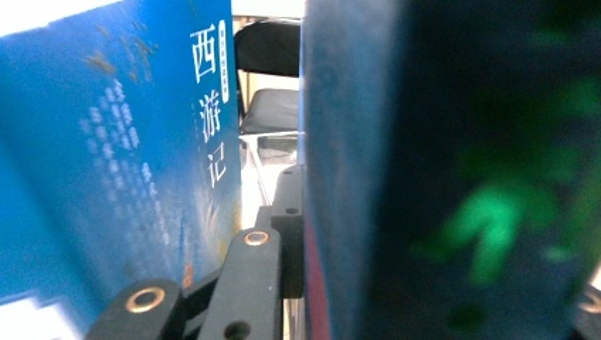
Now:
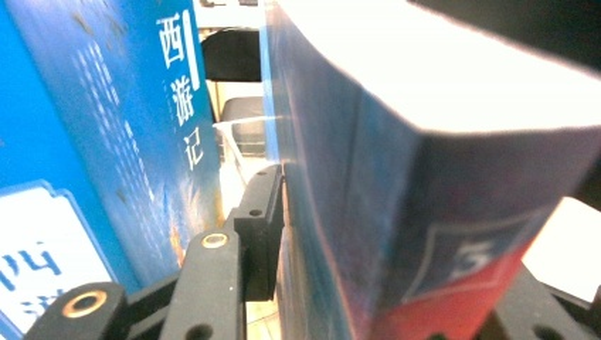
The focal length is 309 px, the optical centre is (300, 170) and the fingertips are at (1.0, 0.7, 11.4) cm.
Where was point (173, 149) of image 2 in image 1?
[195, 171]
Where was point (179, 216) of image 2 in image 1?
[195, 246]
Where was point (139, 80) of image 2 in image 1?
[165, 102]
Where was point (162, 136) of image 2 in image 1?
[184, 160]
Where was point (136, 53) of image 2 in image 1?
[165, 72]
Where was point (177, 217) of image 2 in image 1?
[193, 248]
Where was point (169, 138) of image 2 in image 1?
[192, 159]
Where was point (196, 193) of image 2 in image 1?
[215, 211]
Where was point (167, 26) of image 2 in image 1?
[201, 38]
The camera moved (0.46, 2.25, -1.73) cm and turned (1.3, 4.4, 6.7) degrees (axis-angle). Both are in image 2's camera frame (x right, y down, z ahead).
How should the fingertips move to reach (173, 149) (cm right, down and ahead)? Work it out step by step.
Same point in image 1: (195, 171)
Lens distortion: small
Without the rotation = (195, 171) rotated by (-1.3, -4.4, -6.7) degrees = (169, 192)
Disparity in y = 192 - 149 = 43 px
Pixels from centre = 192 - 170 = 22 px
Depth = (focal length * move down - pixels from centre * move ahead) / disparity = (309 * 2.25 - 22 * (-1.73)) / 43 = (695.25 - (-38.06)) / 43 = 733.31 / 43 = 17.1 cm
Right of the camera = (x - centre x) * depth / focal length = (173 - 300) * 17.1 / 309 = -7.0 cm
Down from the camera = (y - centre y) * depth / focal length = (149 - 170) * 17.1 / 309 = -1.2 cm
From the fingertips = (right, down, depth) - fingertips = (-7.0, -1.2, 17.1) - (1.0, 0.7, 11.4) = (-8.0, -1.9, 5.7) cm
Would the fingertips close on that exact spot? no
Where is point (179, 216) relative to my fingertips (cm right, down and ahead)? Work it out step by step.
Same point in image 1: (195, 246)
Lens distortion: small
Without the rotation = (195, 246) rotated by (-1.3, -4.4, -6.7) degrees = (178, 269)
Disparity in y = 269 - 216 = 53 px
Pixels from centre = 269 - 170 = 99 px
Depth = (focal length * move down - pixels from centre * move ahead) / disparity = (309 * 2.25 - 99 * (-1.73)) / 53 = (695.25 - (-171.27)) / 53 = 866.52 / 53 = 16.3 cm
Right of the camera = (x - centre x) * depth / focal length = (179 - 300) * 16.3 / 309 = -6.4 cm
Down from the camera = (y - centre y) * depth / focal length = (216 - 170) * 16.3 / 309 = 2.4 cm
From the fingertips = (right, down, depth) - fingertips = (-6.4, 2.4, 16.3) - (1.0, 0.7, 11.4) = (-7.4, 1.7, 4.9) cm
Would the fingertips close on that exact spot? no
